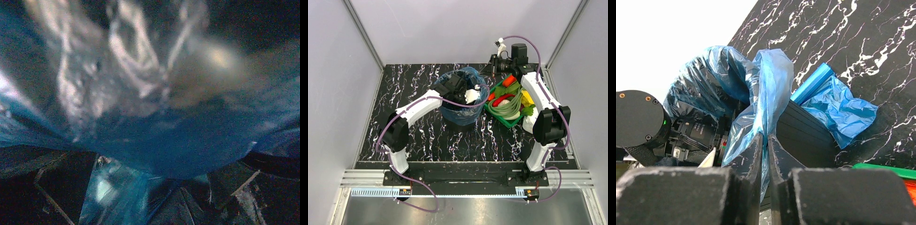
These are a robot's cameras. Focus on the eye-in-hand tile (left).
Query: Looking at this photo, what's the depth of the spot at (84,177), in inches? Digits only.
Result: 4.8
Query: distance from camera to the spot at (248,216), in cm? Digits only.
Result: 7.7
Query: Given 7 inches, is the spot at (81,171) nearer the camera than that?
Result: yep
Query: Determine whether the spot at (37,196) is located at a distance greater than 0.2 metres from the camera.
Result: nope
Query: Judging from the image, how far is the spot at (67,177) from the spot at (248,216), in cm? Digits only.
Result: 9.0
